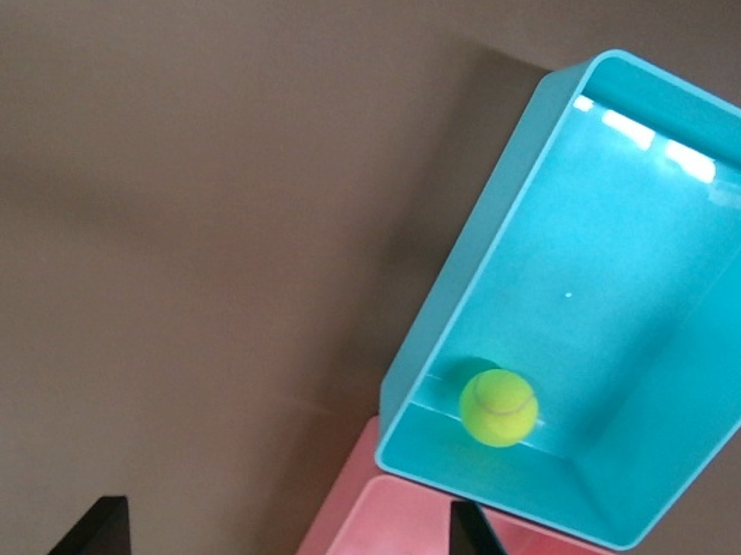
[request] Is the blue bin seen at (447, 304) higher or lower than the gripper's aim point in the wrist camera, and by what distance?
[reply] Up 3.9 cm.
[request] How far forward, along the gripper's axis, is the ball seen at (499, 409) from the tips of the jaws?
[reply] 28.2 cm.
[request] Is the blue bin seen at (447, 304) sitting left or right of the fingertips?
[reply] Right.
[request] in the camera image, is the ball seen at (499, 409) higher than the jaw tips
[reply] Yes.
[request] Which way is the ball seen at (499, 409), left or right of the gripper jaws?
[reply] Right.
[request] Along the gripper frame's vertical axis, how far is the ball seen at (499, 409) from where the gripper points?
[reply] Down 5.3 cm.
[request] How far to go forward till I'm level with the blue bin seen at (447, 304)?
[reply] 23.1 cm.
